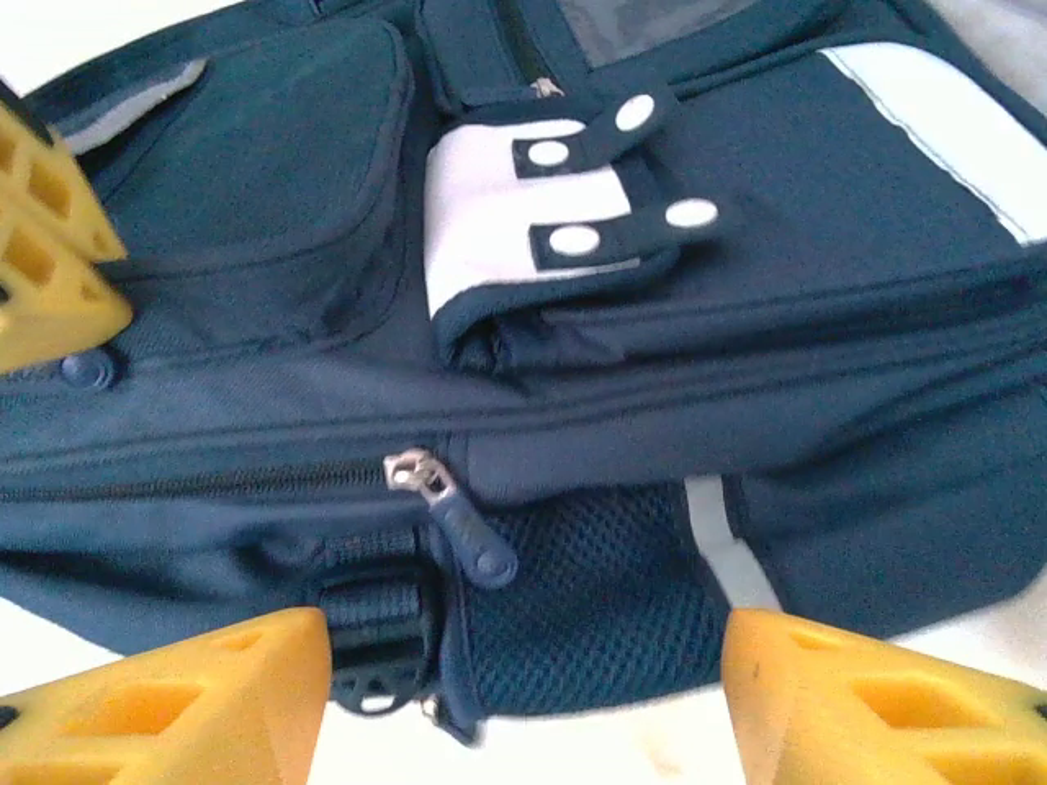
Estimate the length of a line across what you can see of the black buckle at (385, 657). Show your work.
Physical size: about 3.8 cm
Edge pixels: (372, 562), (393, 710)
Size in the image = sqrt((393 - 372)^2 + (710 - 562)^2) = 149 px
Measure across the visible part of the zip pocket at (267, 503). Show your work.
Physical size: about 12.0 cm
Edge pixels: (20, 483), (485, 521)
Size in the image = sqrt((485 - 20)^2 + (521 - 483)^2) = 467 px
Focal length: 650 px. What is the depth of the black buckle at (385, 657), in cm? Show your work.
Depth = focal length * physical size / size in the image = 650 * 3.8 / 149 = 16.6 cm
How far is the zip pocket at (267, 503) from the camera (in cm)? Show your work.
Depth = focal length * physical size / size in the image = 650 * 12.0 / 467 = 16.7 cm
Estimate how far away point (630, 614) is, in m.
0.160
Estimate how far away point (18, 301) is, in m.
0.117
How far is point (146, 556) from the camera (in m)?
0.176
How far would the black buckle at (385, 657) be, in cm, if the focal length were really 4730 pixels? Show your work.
Depth = focal length * physical size / size in the image = 4730 * 3.8 / 149 = 120.6 cm
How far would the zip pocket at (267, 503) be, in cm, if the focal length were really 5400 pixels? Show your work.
Depth = focal length * physical size / size in the image = 5400 * 12.0 / 467 = 138.8 cm
